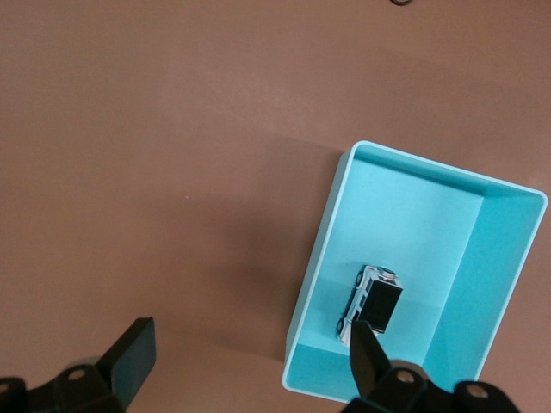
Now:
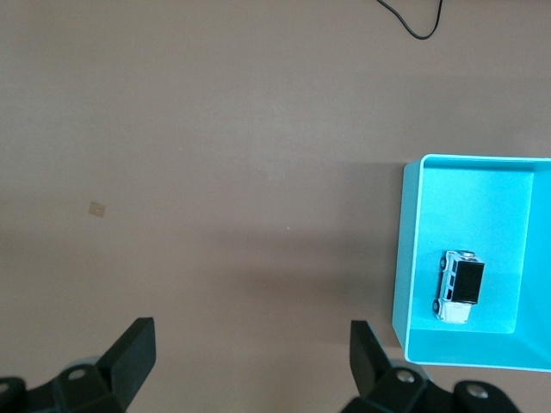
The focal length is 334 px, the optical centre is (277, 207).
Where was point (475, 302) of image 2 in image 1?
[382, 331]
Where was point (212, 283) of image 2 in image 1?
[80, 243]
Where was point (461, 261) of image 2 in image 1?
[377, 281]
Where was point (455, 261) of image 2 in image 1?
[371, 280]
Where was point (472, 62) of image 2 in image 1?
[447, 49]
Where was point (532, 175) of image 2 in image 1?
[481, 200]
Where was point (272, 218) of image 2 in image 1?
[170, 180]
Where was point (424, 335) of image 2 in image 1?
[318, 356]
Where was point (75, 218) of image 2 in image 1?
out of view
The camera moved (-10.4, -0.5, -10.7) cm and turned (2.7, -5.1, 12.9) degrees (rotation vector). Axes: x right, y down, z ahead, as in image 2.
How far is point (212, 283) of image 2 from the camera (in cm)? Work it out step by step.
In image 1: (80, 243)
Lens distortion: small
Without the rotation = (80, 243) rotated by (-2.7, 5.1, -12.9) degrees = (130, 295)
Disparity in x = 130 - 212 = -82 px
Pixels from centre = 130 - 277 = -147 px
Depth = (focal length * move right - pixels from centre * move ahead) / disparity = (334 * (-10.4) - (-147) * (-10.7)) / (-82) = (-3473.6 - 1572.9) / (-82) = -5046.5 / (-82) = 61.5 cm
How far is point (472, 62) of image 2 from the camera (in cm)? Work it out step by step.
In image 1: (447, 49)
Lens distortion: small
Without the rotation = (447, 49) rotated by (-2.7, 5.1, -12.9) degrees = (442, 23)
Disparity in y = 23 - 62 = -39 px
Pixels from centre = 23 - 207 = -184 px
Depth = (focal length * move down - pixels from centre * move ahead) / disparity = (334 * (-0.5) - (-184) * (-10.7)) / (-39) = (-167 - 1968.8) / (-39) = -2135.8 / (-39) = 54.8 cm
